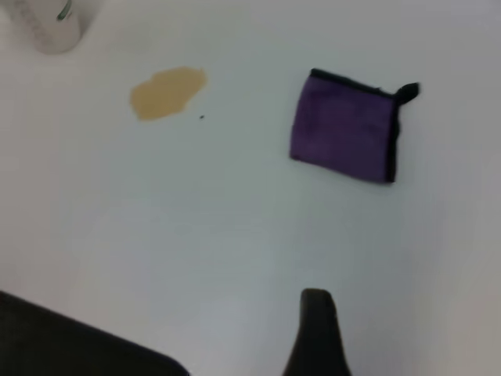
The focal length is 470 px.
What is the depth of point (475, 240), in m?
0.471
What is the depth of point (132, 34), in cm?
56.1
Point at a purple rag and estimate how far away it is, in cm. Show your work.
Location: (344, 129)
Endpoints: (297, 106), (398, 134)
Span in the image = sqrt((398 - 297)^2 + (134 - 106)^2) = 105 px
True span ≈ 11.1 cm
Distance from the camera = focal length * true span / span in the image = 470 * 11.1 / 105 = 49.7 cm
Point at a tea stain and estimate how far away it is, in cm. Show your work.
Location: (167, 92)
Endpoints: (130, 103), (206, 80)
Span in the image = sqrt((206 - 130)^2 + (103 - 80)^2) = 79 px
True span ≈ 8.8 cm
Distance from the camera = focal length * true span / span in the image = 470 * 8.8 / 79 = 52.4 cm
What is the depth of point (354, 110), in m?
0.515
